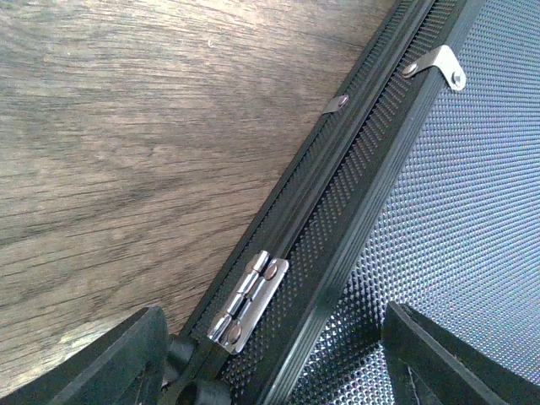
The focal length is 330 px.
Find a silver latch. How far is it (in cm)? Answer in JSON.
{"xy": [441, 58], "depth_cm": 11.4}
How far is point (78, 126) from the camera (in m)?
0.11
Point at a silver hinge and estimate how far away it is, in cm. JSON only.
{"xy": [233, 324], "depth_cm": 10.0}
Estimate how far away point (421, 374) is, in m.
0.07
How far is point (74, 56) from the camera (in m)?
0.11
